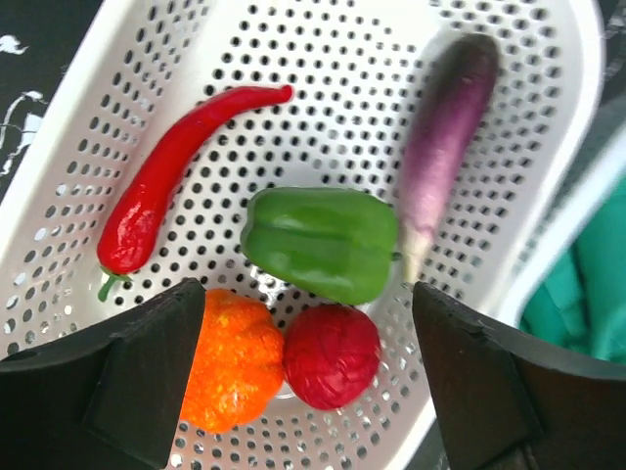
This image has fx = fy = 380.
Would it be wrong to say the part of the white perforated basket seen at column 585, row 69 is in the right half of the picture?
no
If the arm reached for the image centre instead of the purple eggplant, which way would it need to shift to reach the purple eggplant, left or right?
right
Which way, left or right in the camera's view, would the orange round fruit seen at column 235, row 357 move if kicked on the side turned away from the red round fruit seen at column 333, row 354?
right
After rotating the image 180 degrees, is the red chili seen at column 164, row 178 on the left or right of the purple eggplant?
right
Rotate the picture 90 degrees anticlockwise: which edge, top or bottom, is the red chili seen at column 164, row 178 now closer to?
bottom
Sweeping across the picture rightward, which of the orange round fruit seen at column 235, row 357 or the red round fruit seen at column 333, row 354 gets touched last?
the red round fruit
